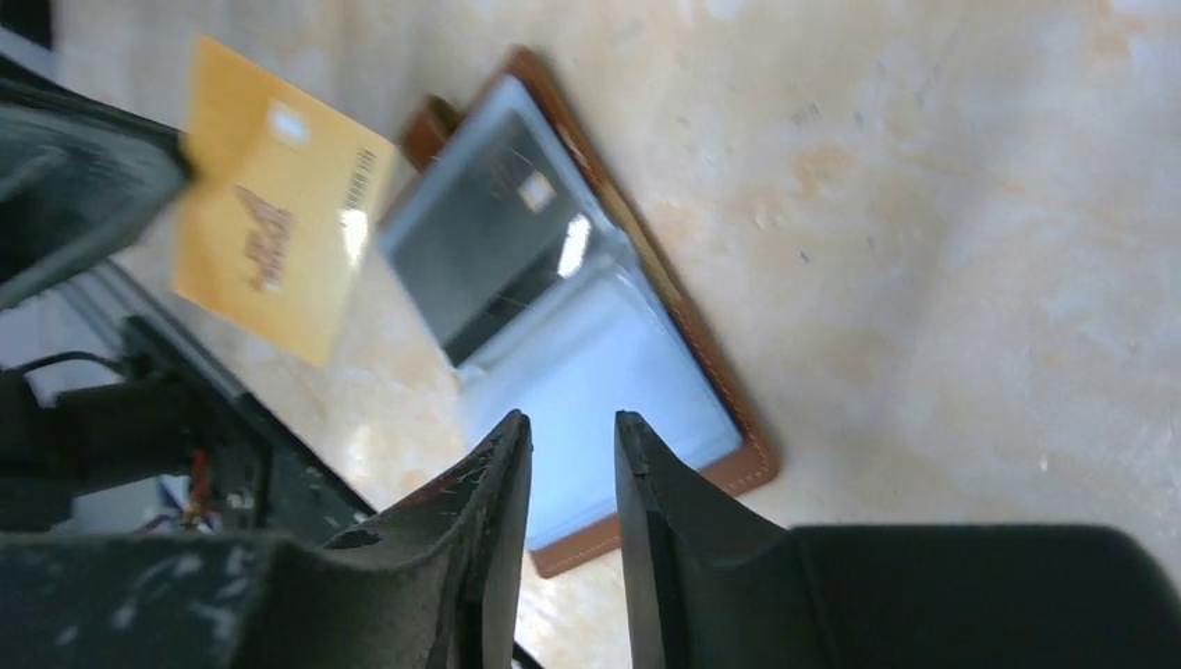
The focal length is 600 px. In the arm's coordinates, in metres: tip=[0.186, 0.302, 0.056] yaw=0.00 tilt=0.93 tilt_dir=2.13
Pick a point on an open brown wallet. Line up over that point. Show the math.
Open brown wallet: at (613, 363)
Where the gripper would land: (655, 393)
Offset right in the picture ≈ -0.016 m
Offset up in the picture ≈ 0.008 m
Picture right, in the arm's axes = (cos(yaw), sin(yaw)) = (cos(0.00), sin(0.00)) = (1.000, 0.000)
Picture up, in the arm's axes = (-sin(yaw), cos(yaw)) = (0.000, 1.000)
Move = offset right × picture right + offset up × picture up = -0.016 × (1.000, 0.000) + 0.008 × (0.000, 1.000) = (-0.016, 0.008) m
Goal = tip + move = (0.186, 0.302) + (-0.016, 0.008) = (0.170, 0.310) m
Length of the move = √((-0.016)² + 0.008²) = 0.018 m
Lined up before moving (within 0.02 m)? 0.018 < 0.02, so yes
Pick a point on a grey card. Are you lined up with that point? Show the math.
Grey card: at (488, 237)
Where the gripper would land: (655, 393)
Offset right in the picture ≈ -0.064 m
Offset up in the picture ≈ 0.048 m
Picture right, in the arm's axes = (cos(yaw), sin(yaw)) = (cos(0.00), sin(0.00)) = (1.000, 0.000)
Picture up, in the arm's axes = (-sin(yaw), cos(yaw)) = (0.000, 1.000)
Move = offset right × picture right + offset up × picture up = -0.064 × (1.000, 0.000) + 0.048 × (0.000, 1.000) = (-0.064, 0.048) m
Goal = tip + move = (0.186, 0.302) + (-0.064, 0.048) = (0.122, 0.350) m
Length of the move = √((-0.064)² + 0.048²) = 0.080 m
Lined up (within 0.02 m)? 0.080 ≥ 0.02, so no
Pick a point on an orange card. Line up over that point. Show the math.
Orange card: at (272, 195)
Where the gripper would land: (655, 393)
Offset right in the picture ≈ -0.081 m
Offset up in the picture ≈ 0.057 m
Picture right, in the arm's axes = (cos(yaw), sin(yaw)) = (cos(0.00), sin(0.00)) = (1.000, 0.000)
Picture up, in the arm's axes = (-sin(yaw), cos(yaw)) = (0.000, 1.000)
Move = offset right × picture right + offset up × picture up = -0.081 × (1.000, 0.000) + 0.057 × (0.000, 1.000) = (-0.081, 0.057) m
Goal = tip + move = (0.186, 0.302) + (-0.081, 0.057) = (0.105, 0.359) m
Length of the move = √((-0.081)² + 0.057²) = 0.099 m
Lined up before moving (within 0.02 m)? 0.099 ≥ 0.02, so no
